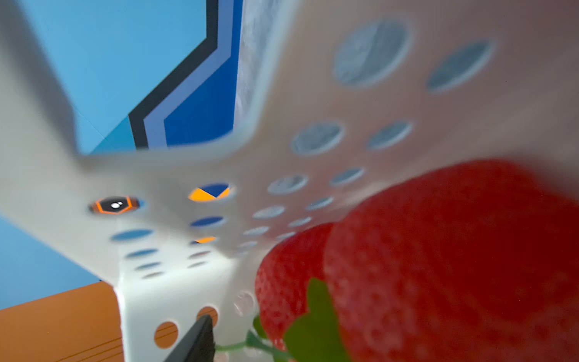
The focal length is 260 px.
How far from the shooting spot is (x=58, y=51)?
164 millimetres

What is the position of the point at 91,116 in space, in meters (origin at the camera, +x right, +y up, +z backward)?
(-0.154, 0.047, -0.198)

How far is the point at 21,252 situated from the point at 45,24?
0.241m

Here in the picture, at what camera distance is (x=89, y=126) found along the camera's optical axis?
0.663 ft

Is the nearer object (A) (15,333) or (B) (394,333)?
(B) (394,333)

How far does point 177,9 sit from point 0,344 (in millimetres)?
495

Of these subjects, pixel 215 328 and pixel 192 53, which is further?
pixel 192 53

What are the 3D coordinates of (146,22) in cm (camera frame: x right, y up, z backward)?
(-9.7, 10.0, -17.3)

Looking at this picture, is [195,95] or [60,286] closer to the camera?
[195,95]

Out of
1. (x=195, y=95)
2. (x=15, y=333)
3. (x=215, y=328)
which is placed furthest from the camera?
(x=15, y=333)

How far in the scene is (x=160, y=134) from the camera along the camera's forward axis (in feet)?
0.755

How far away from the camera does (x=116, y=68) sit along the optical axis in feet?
0.600

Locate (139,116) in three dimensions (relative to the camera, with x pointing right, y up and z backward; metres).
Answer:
(-0.125, 0.050, -0.213)

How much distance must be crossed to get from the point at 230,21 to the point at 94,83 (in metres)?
0.107

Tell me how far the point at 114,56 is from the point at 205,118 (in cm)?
7.9

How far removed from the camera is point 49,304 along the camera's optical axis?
34.1 centimetres

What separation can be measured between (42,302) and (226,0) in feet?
1.374

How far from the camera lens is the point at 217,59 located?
206 millimetres

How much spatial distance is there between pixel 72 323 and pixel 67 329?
19 mm

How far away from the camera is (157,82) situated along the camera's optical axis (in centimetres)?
20.0

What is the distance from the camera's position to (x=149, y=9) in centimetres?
16.9

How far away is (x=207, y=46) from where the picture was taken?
19.7cm

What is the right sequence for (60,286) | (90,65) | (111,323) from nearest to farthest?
(90,65) → (60,286) → (111,323)
